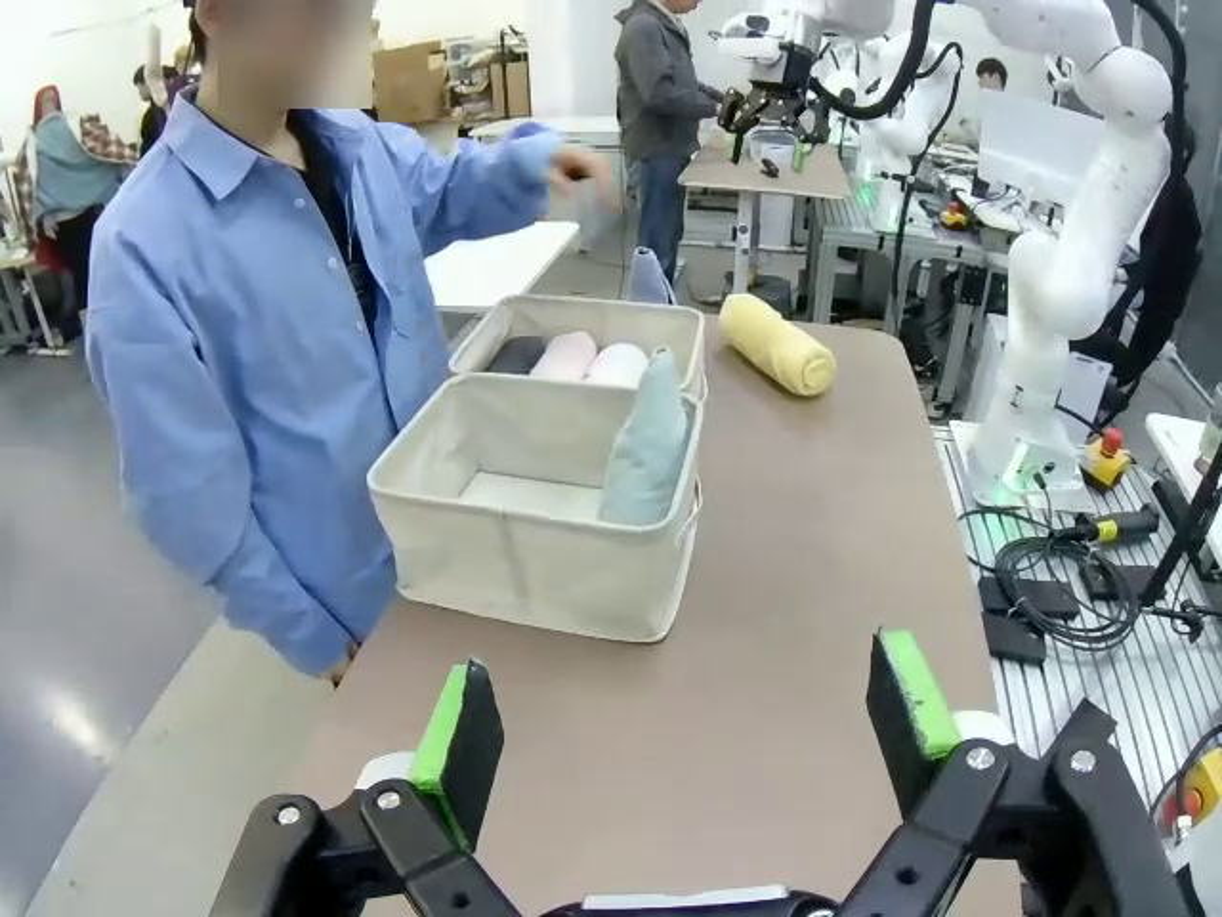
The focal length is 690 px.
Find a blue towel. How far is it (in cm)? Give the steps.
Pixel: (652, 444)
Endpoints: (619, 431), (686, 448)
Size in the image = sqrt((686 - 619)**2 + (448 - 431)**2) = 69 px
Real size ~ 6.5 cm
Distance from the camera = focal length * real size / size in the image = 690 * 6.5 / 69 = 65.0 cm
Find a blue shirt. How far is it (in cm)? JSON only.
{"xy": [249, 386], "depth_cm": 58.6}
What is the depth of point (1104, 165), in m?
0.692
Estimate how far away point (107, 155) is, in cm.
270.3
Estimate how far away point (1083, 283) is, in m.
0.768
